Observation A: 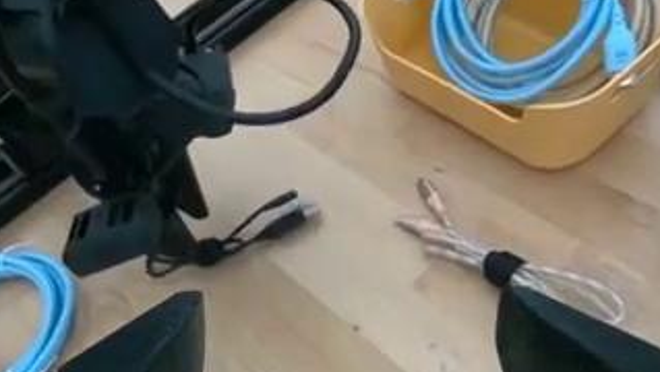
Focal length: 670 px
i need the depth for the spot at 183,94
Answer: 32.8 centimetres
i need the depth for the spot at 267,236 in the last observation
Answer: 48.7 centimetres
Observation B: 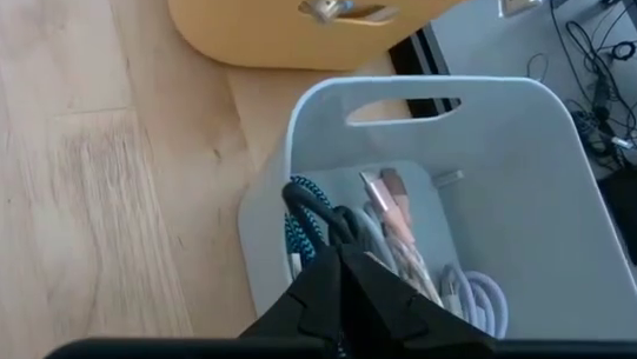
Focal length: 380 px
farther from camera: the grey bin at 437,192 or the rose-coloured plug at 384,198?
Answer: the grey bin
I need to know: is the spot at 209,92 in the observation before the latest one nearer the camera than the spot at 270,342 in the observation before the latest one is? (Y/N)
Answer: Y
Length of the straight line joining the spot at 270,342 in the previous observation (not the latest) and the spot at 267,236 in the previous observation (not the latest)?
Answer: 8.4 centimetres
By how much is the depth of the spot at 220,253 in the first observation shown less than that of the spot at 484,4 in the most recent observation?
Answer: 144.9 centimetres
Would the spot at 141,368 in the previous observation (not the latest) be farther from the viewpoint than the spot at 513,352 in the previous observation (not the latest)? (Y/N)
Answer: N
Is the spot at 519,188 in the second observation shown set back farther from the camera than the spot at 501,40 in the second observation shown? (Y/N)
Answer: N
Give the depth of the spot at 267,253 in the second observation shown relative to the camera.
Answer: 13.3 centimetres
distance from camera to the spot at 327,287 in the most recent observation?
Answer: 7.6 centimetres
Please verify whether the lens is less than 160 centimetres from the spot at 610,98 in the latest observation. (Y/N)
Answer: N
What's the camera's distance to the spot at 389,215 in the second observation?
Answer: 17.2 centimetres
